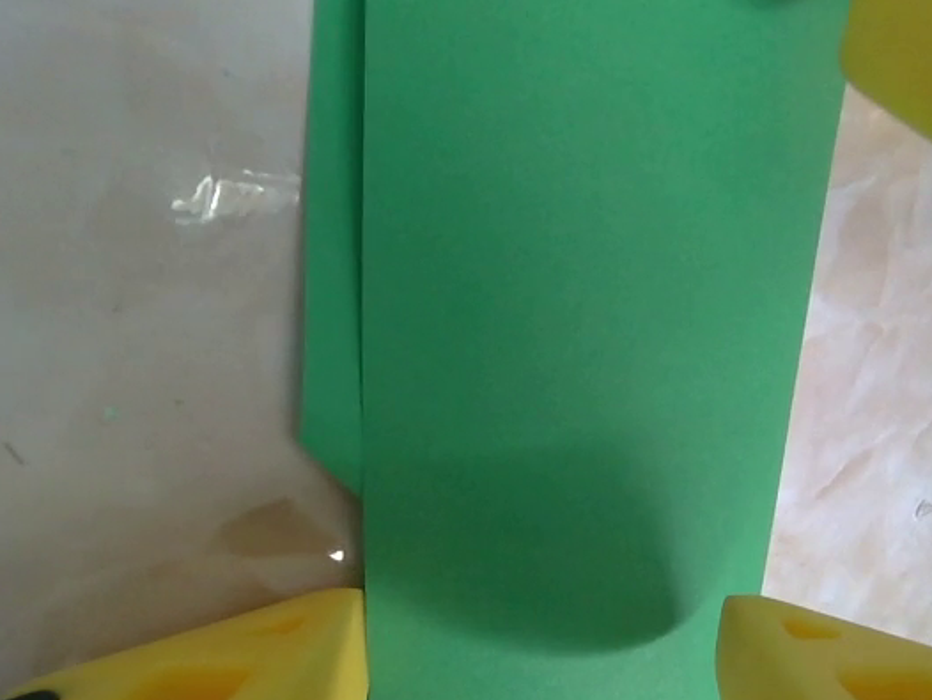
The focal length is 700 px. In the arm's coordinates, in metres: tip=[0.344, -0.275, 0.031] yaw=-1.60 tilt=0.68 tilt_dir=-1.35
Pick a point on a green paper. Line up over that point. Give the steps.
Green paper: pixel (605, 116)
Spot straight below the gripper: (502, 589)
Offset right in the picture: about 0.017 m
Offset up in the picture: about 0.066 m
Picture right, in the arm's axes = (cos(yaw), sin(yaw)) = (cos(-1.60), sin(-1.60)) = (-0.029, -1.000)
Picture up, in the arm's axes = (-sin(yaw), cos(yaw)) = (1.000, -0.029)
Move = offset right * picture right + offset up * picture up = 0.017 * (-0.029, -1.000) + 0.066 * (1.000, -0.029) = (0.066, -0.019) m
Goal = tip + move = (0.344, -0.275) + (0.066, -0.019) = (0.410, -0.294) m
Distance to move = sqrt(0.066^2 + (-0.019)^2) = 0.069 m
Lined up to begin with (within 0.02 m)? 0.069 >= 0.02, so no
